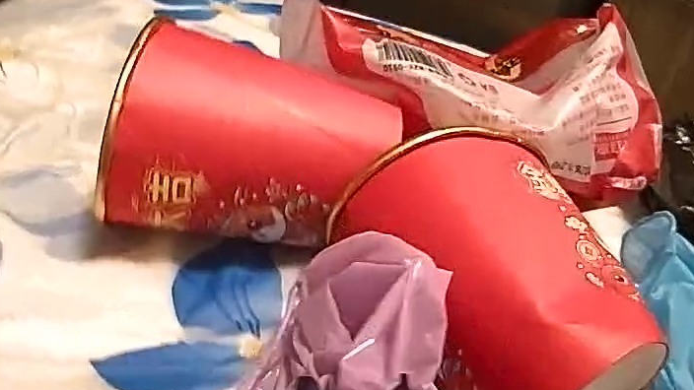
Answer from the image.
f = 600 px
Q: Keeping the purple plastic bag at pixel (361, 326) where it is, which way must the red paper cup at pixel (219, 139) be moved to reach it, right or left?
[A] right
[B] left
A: A
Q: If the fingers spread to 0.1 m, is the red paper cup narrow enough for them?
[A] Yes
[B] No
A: A
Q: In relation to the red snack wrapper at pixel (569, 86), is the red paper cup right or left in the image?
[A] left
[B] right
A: A
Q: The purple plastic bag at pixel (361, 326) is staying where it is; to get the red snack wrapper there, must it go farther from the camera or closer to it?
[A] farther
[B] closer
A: B
